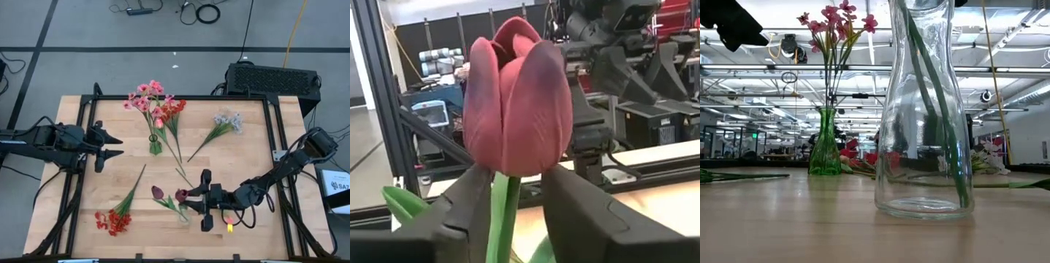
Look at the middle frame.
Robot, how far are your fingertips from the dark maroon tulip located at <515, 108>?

Approx. 1.1 in.

